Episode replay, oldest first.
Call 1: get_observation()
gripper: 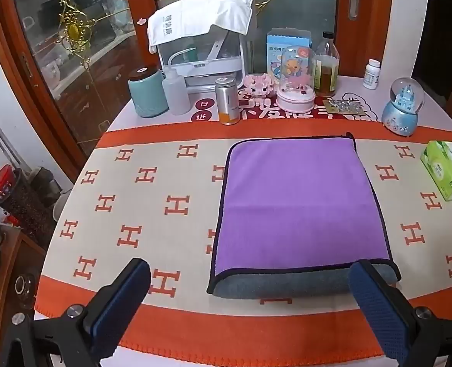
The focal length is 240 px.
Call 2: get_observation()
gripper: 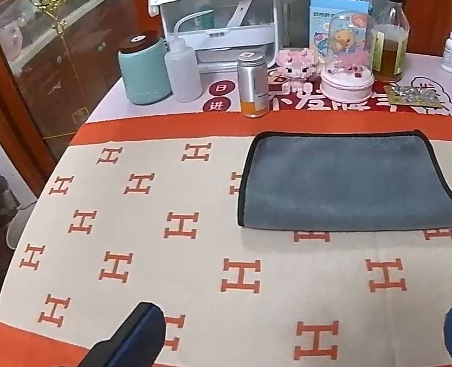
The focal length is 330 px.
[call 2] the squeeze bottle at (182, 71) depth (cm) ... 63.3
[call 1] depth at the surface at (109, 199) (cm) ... 47.4
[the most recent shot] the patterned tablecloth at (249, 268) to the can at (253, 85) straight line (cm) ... 31.5
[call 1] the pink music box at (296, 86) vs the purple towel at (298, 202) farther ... pink music box
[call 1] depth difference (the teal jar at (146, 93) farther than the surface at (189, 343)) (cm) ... 32.4
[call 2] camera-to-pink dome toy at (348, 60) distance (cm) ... 57.0
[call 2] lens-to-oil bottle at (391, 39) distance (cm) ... 56.5
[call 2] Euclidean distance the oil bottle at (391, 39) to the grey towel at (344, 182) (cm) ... 35.4
